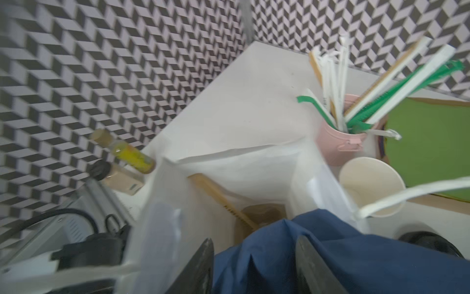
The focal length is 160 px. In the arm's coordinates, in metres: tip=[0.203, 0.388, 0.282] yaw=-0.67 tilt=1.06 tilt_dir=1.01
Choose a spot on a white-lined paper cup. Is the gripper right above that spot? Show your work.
White-lined paper cup: at (371, 186)
Going straight down, the gripper lands at: (271, 262)
Gap right in the picture ≈ 0.182 m
Gap up in the picture ≈ 0.103 m
Picture right, in the arm's axes = (cos(yaw), sin(yaw)) = (cos(-0.67), sin(-0.67)) = (0.784, -0.621)
Picture up, in the arm's axes = (-sin(yaw), cos(yaw)) = (0.621, 0.784)
Move = gap right × picture right + gap up × picture up = 0.182 × (0.784, -0.621) + 0.103 × (0.621, 0.784) = (0.207, -0.032) m
New position = tip + move = (0.203, 0.388) + (0.207, -0.032) = (0.410, 0.356) m
Length of the move = √(0.207² + (-0.032)²) = 0.209 m
Lined up (within 0.02 m)? 0.209 ≥ 0.02, so no
